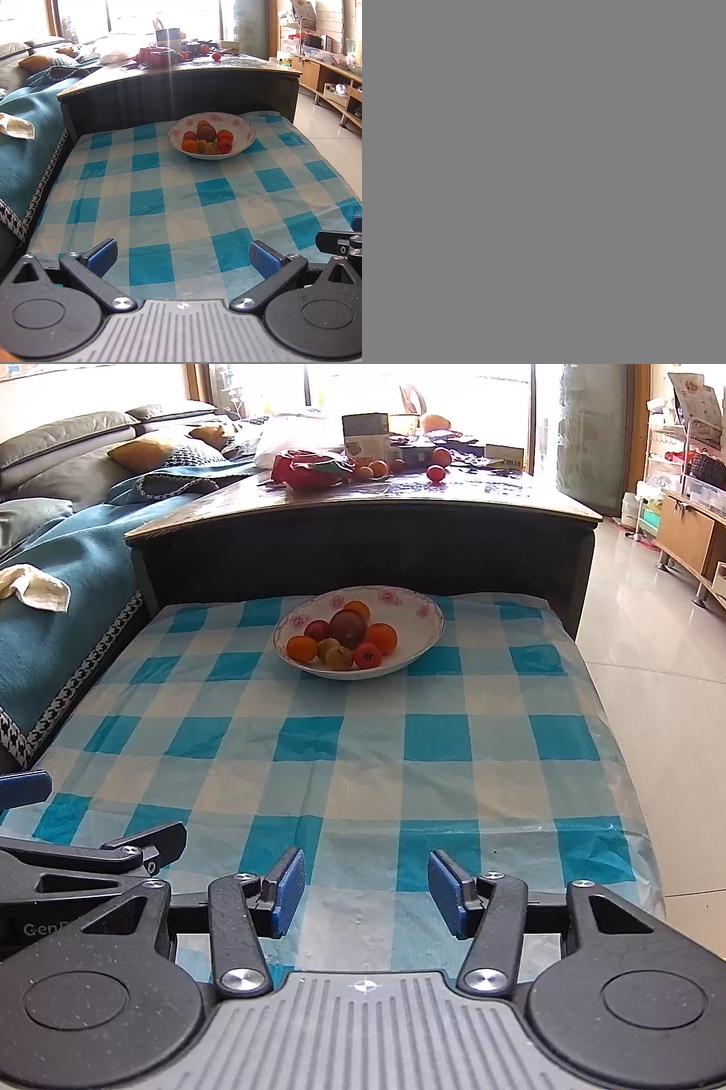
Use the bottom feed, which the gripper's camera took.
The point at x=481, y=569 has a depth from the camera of 18.7 in.
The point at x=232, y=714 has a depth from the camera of 15.2 in.
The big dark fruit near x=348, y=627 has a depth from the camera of 16.3 in.
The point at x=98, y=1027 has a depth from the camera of 1.4 in.
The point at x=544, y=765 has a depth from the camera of 11.8 in.
